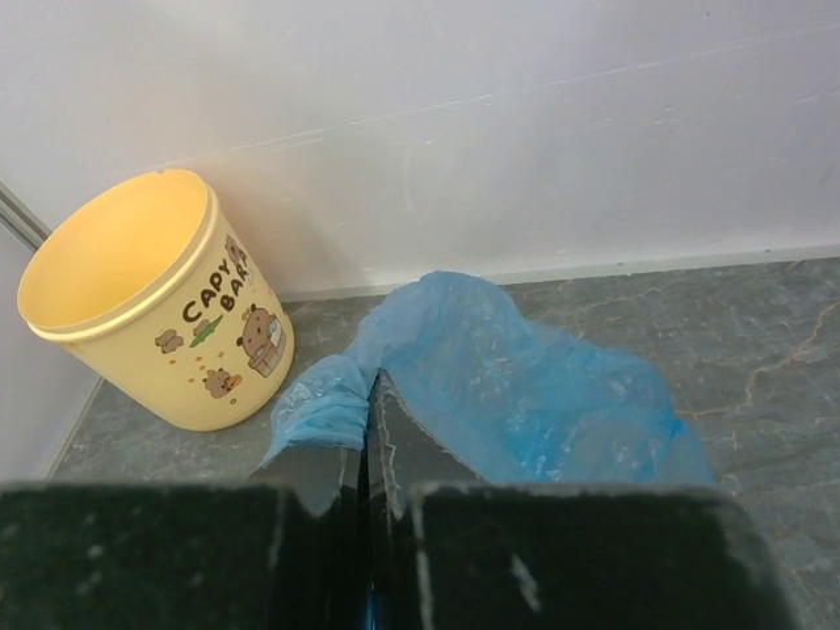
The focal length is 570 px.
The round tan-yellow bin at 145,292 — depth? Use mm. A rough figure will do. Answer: 517
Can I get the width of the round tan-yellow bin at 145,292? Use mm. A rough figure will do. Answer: 199
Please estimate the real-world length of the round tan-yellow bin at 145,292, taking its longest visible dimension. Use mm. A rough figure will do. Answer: 307
